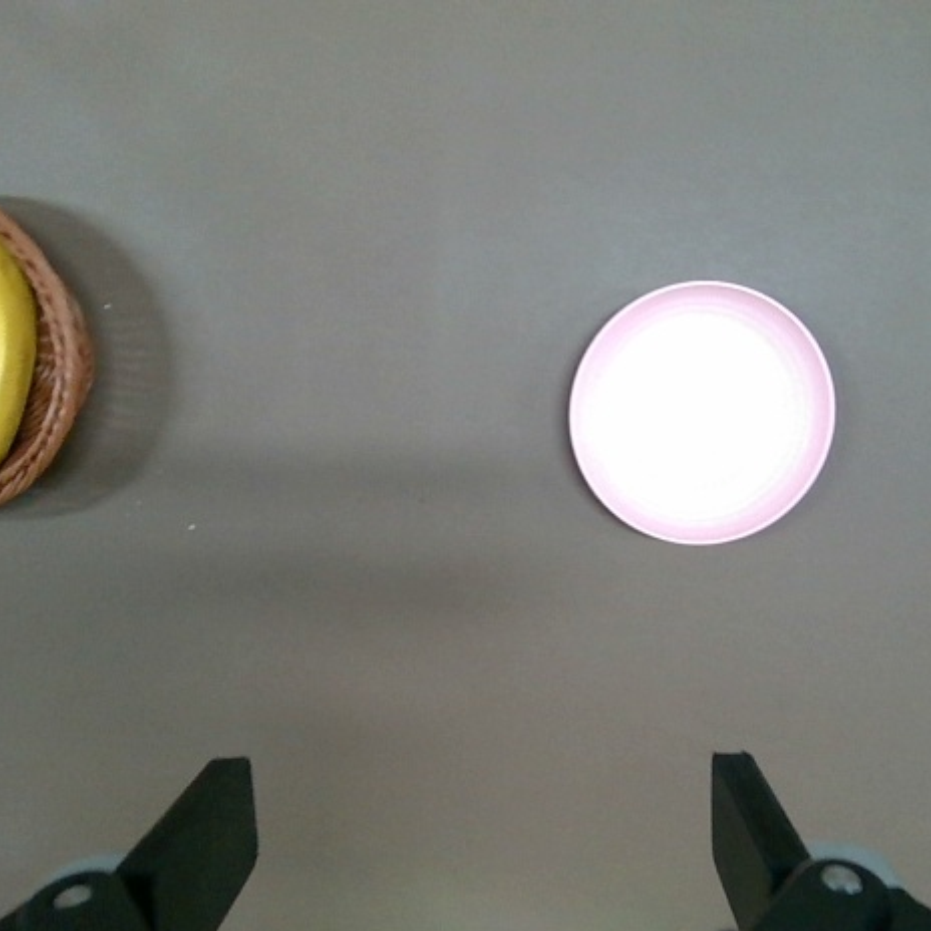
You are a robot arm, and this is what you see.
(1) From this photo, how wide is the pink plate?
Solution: 19.7 centimeters
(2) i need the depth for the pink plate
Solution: 59.1 centimeters
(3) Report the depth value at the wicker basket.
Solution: 54.8 centimeters
